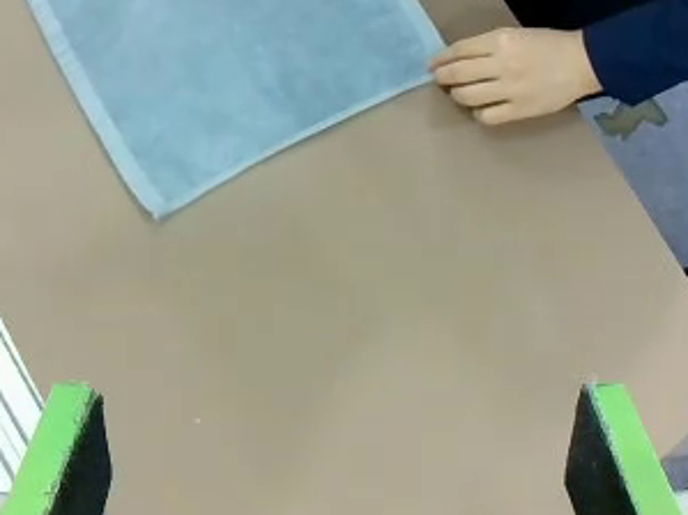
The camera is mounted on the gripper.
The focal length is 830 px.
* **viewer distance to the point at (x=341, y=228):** 751 mm
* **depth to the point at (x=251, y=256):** 726 mm
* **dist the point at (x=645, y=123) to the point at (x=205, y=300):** 1562 mm
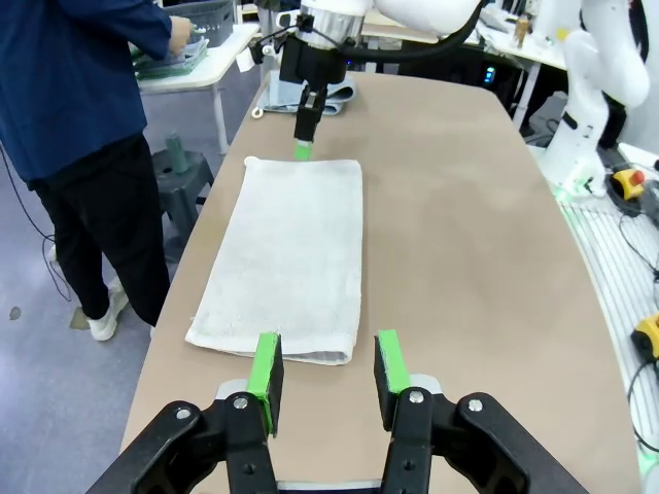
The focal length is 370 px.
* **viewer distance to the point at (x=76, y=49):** 493 mm
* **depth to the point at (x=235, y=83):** 2811 mm
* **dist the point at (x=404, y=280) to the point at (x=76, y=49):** 683 mm
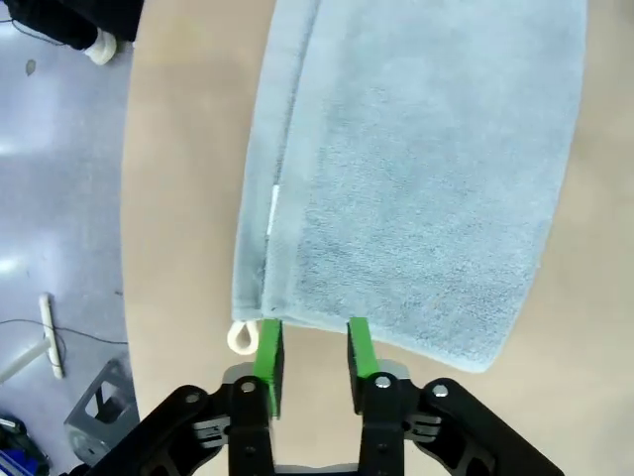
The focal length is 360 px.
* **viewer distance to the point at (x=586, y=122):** 172 mm
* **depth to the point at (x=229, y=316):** 238 mm
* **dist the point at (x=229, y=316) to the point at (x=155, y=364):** 88 mm
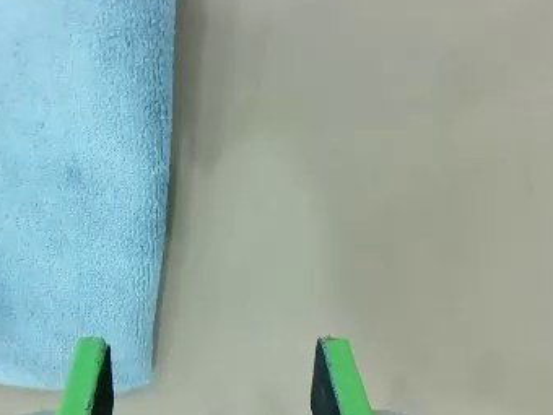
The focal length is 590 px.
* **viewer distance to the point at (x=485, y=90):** 215 mm
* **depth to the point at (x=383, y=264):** 236 mm
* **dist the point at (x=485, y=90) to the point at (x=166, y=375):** 183 mm
